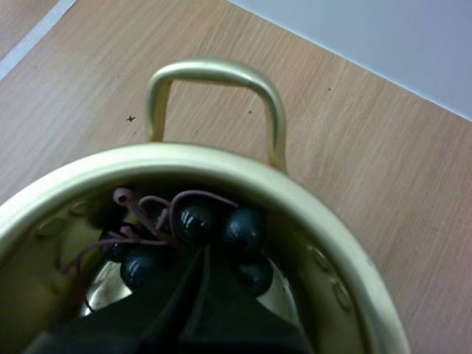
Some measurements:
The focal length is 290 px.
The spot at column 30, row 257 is 2.2 inches above the table.
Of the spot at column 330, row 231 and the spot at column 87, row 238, the spot at column 87, row 238 is lower.
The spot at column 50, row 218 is 2.5 inches above the table.
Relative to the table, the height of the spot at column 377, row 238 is 0.0 inches.
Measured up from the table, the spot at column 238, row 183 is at 2.8 inches.
